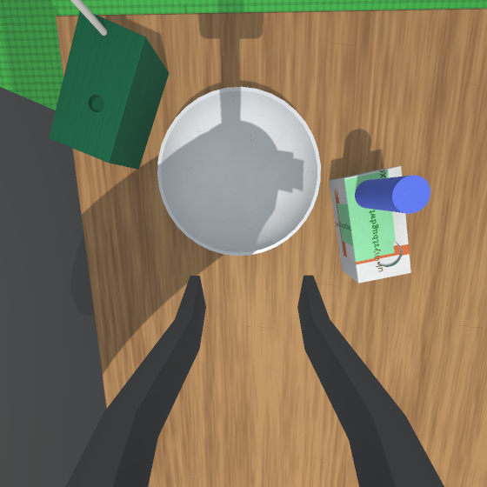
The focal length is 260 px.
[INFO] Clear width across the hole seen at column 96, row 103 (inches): 0.5 inches
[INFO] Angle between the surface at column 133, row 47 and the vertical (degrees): 90°
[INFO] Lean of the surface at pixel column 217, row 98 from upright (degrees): 26°
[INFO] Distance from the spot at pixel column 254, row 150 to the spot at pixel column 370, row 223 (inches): 5.0 inches
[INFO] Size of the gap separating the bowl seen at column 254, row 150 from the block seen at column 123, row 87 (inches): 1.0 inches
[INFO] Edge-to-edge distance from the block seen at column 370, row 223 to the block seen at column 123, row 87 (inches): 7.1 inches
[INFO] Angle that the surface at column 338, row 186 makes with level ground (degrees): 90°
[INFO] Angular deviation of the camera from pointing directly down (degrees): 11°
